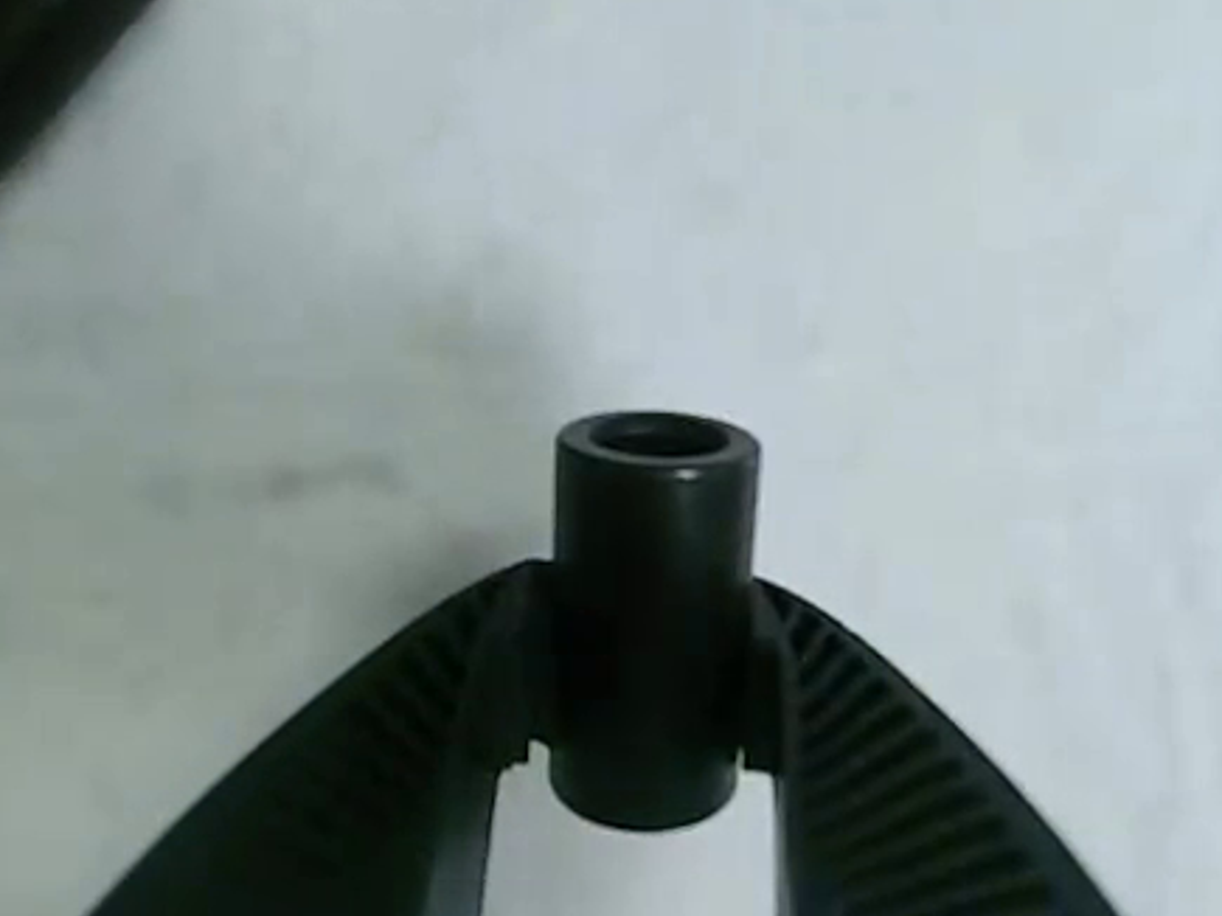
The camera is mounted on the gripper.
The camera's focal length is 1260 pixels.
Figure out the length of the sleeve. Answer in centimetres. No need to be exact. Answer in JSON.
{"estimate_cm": 4}
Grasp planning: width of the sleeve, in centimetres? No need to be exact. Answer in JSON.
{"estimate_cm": 2}
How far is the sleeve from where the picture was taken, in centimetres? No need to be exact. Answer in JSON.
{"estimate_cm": 12}
